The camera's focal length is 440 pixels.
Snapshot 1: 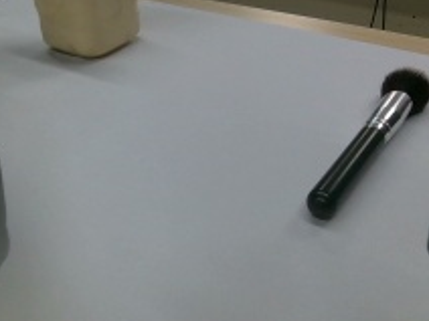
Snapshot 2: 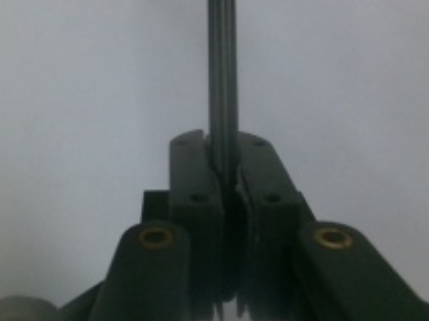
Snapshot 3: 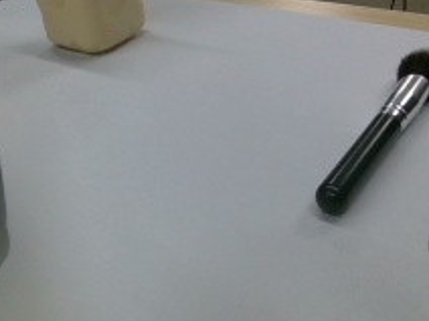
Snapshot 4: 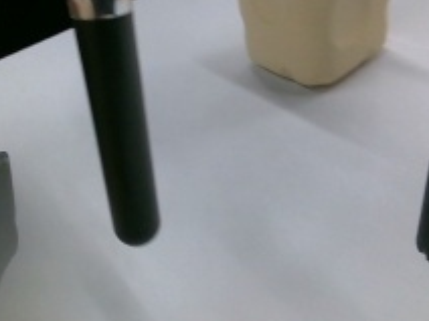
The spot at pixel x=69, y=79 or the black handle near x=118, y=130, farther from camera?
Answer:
the spot at pixel x=69, y=79
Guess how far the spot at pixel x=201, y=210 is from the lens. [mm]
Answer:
around 249 mm
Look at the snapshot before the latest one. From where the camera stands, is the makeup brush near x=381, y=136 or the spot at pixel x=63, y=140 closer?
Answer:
the makeup brush near x=381, y=136
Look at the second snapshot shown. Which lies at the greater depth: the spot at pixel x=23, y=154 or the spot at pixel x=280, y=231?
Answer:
the spot at pixel x=23, y=154
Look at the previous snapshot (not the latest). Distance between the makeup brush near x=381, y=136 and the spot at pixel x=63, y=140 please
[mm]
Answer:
around 200 mm
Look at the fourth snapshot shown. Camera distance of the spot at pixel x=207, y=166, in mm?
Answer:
around 273 mm
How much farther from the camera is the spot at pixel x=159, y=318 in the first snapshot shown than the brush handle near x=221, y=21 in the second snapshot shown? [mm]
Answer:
101 mm
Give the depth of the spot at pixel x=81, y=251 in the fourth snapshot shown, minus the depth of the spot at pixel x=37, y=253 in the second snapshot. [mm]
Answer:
91 mm
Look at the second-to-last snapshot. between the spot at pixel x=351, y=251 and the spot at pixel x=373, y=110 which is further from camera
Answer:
the spot at pixel x=373, y=110
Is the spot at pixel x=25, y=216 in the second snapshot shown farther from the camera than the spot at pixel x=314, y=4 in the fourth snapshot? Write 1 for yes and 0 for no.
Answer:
0
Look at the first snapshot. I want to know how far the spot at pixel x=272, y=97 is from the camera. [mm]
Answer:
around 349 mm
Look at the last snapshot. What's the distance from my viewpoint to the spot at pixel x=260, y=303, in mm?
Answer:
around 203 mm
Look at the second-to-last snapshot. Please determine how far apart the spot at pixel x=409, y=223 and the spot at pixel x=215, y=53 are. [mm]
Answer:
around 230 mm
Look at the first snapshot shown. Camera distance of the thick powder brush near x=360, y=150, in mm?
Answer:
around 266 mm
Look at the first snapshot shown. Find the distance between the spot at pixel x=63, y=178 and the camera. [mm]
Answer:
around 269 mm
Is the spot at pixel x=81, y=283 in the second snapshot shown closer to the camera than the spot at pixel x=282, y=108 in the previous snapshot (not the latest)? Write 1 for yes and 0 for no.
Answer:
1
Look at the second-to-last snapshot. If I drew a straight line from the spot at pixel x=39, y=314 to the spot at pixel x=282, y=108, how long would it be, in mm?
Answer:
around 202 mm
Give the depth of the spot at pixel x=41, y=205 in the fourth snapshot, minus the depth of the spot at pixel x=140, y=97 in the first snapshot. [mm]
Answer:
-77 mm
